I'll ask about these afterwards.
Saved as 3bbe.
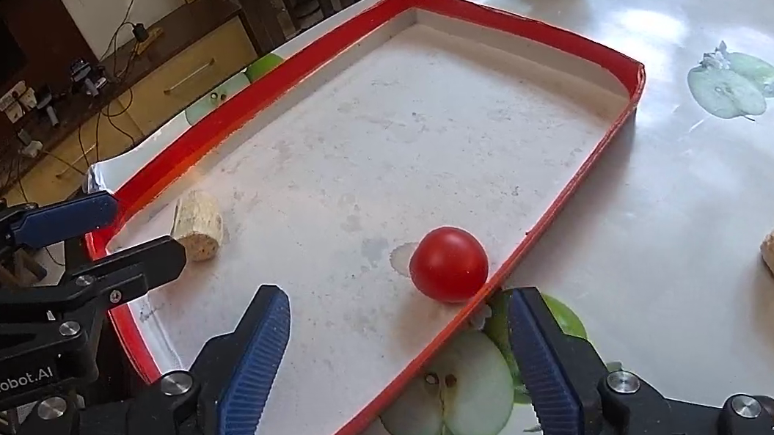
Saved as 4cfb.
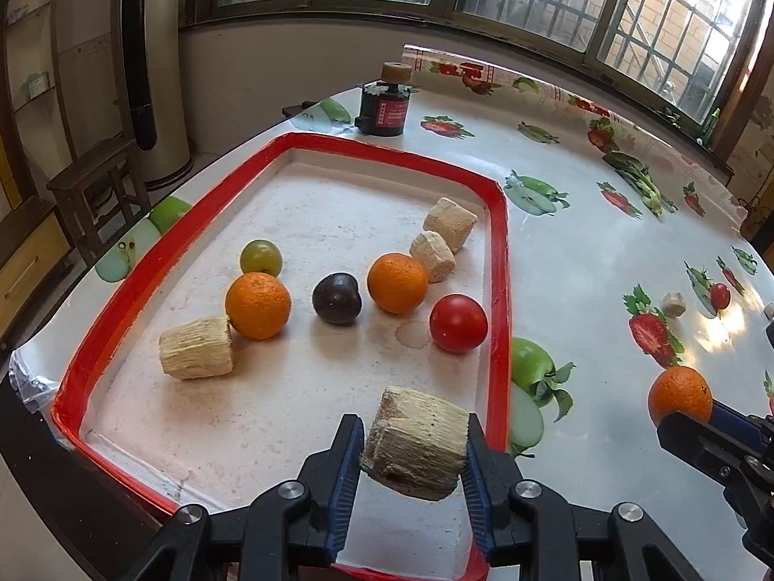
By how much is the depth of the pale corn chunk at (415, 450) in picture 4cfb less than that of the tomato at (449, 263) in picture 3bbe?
8.2 centimetres

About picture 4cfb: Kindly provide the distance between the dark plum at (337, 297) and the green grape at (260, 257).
5.2 centimetres

